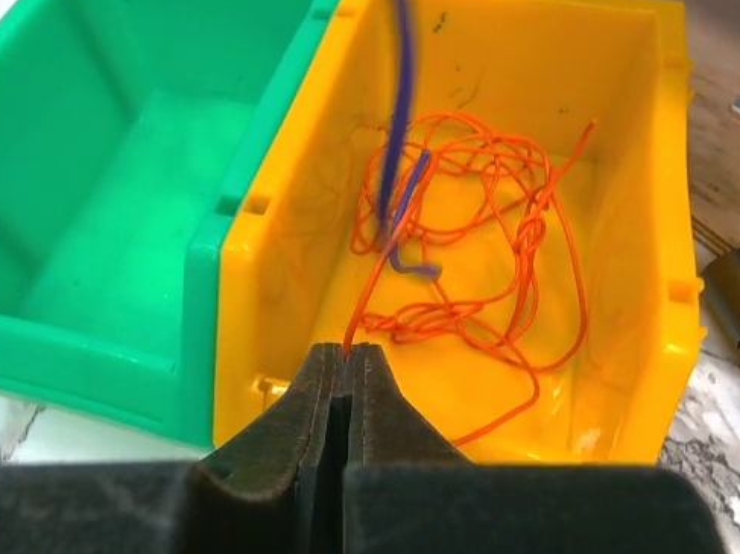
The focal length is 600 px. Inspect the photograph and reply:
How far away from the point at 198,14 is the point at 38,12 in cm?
6.2

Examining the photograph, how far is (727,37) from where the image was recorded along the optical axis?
29.4 cm

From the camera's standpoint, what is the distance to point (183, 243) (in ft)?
0.84

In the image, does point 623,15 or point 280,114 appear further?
point 623,15

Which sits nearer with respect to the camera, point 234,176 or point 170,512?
point 170,512

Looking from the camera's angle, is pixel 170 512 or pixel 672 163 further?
pixel 672 163

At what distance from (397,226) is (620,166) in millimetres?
89

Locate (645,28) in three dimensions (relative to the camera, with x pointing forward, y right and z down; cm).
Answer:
(20.8, 9.7, -8.8)

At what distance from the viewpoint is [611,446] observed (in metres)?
0.15

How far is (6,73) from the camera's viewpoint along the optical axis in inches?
8.40

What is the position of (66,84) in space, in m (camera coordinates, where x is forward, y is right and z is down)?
(0.243, -0.124, -0.079)

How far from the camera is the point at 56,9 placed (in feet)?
0.76

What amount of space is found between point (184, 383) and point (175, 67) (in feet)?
0.58

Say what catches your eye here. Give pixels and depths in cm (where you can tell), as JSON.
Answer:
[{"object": "yellow bin", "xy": [635, 141], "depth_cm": 19.4}, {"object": "thin purple cable", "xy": [400, 96]}]

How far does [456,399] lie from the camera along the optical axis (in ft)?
0.69

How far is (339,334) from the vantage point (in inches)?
8.92

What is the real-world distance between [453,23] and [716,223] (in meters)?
0.13

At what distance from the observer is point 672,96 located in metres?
0.18
